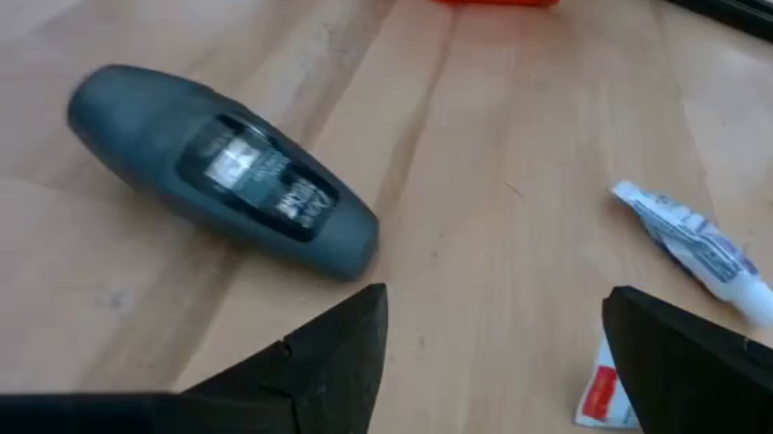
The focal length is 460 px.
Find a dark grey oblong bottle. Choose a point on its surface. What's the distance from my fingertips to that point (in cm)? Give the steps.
Where the fingertips would meet: at (495, 303), depth ≈ 10.9 cm
Dark grey oblong bottle: at (182, 142), depth ≈ 14.8 cm
Forward = object depth - fingertip depth = 14.8 - 10.9 = 3.9 cm
Right of the fingertips ≈ -9.8 cm
Down from the fingertips ≈ -4.6 cm
Total distance = sqrt(forward^2 + right^2 + down^2) = sqrt(3.9^2 + (-9.8)^2 + (-4.6)^2) = 11.5 cm
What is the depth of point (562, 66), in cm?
33.8
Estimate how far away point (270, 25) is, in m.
0.267
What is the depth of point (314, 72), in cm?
25.2
